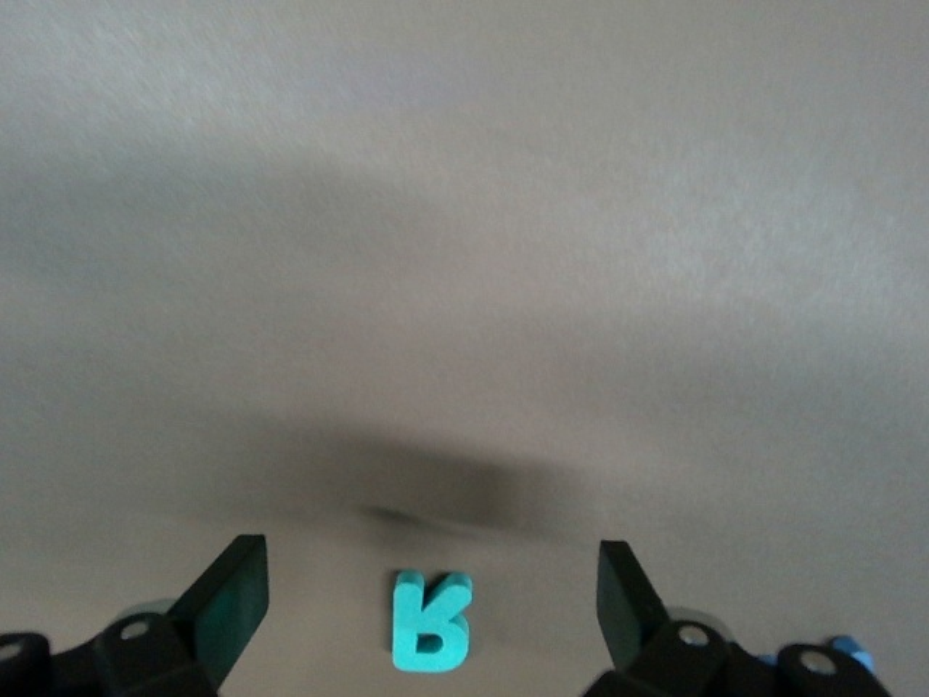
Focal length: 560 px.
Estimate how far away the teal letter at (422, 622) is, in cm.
18.2
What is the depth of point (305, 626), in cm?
19.3
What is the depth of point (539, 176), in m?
0.16
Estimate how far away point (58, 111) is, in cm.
15.7
